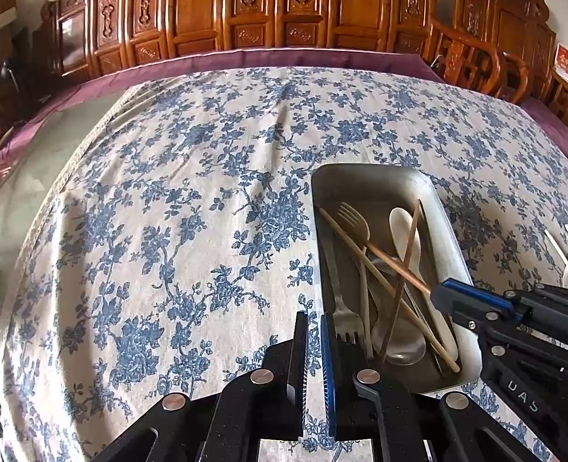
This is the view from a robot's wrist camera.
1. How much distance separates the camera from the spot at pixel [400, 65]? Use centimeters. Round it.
Approximately 92 cm.
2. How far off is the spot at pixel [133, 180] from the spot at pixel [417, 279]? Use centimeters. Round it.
Approximately 36 cm.
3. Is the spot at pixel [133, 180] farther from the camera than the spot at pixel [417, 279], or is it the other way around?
The spot at pixel [133, 180].
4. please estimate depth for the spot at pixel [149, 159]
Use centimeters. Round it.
Approximately 38 cm.
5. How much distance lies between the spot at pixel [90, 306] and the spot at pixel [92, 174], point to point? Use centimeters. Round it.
Approximately 24 cm.
